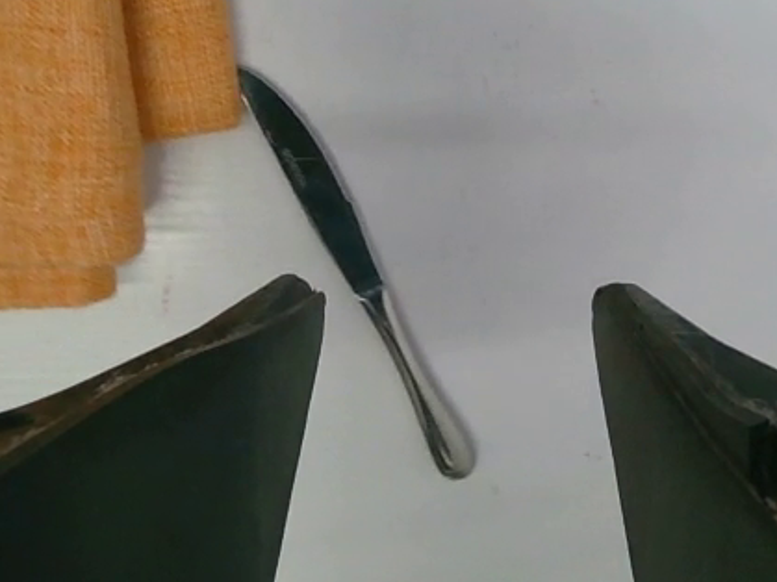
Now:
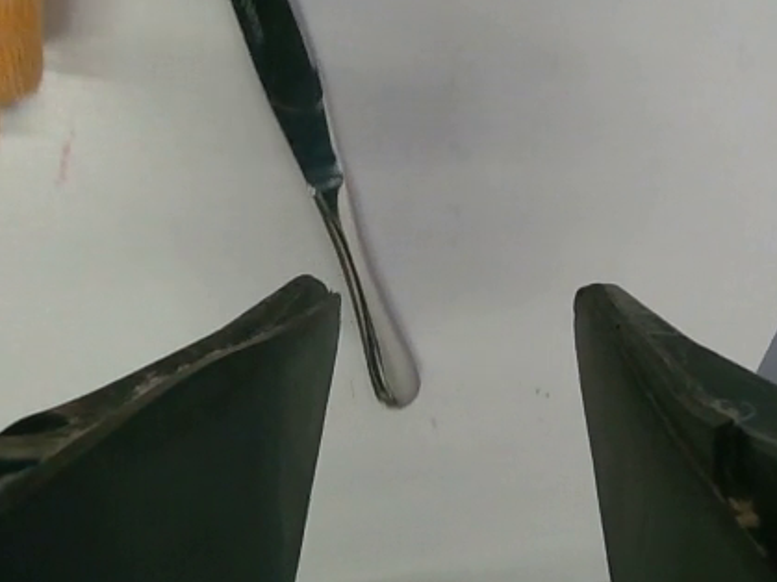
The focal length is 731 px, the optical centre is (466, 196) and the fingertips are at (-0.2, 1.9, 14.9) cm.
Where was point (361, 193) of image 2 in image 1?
[401, 295]
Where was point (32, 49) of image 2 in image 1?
[137, 222]
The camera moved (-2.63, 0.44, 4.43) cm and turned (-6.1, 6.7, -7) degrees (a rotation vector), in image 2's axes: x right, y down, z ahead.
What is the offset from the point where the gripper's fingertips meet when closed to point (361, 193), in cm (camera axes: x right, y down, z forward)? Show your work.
Match in image 1: (401, 295)
Lens distortion: small
Without the rotation = (401, 295) rotated by (6.1, -6.7, 7) degrees = (308, 204)
Parallax in x = 308 - 361 = -53 px
Pixels from centre = 308 - 466 = -158 px
Depth = (focal length * move right - pixels from centre * move ahead) / parallax = (731 * (-2.63) - (-158) * 4.43) / (-53) = (-1922.53 - (-699.94)) / (-53) = -1222.59 / (-53) = 23.1 cm
Right of the camera = (x - centre x) * depth / focal length = (361 - 466) * 23.1 / 731 = -3.3 cm
Down from the camera = (y - centre y) * depth / focal length = (193 - 196) * 23.1 / 731 = -0.1 cm
From the fingertips = (right, down, depth) - fingertips = (-3.3, -0.1, 23.1) - (-0.2, 1.9, 14.9) = (-3.1, -2.0, 8.2) cm
Is that point where the fingertips would close? no
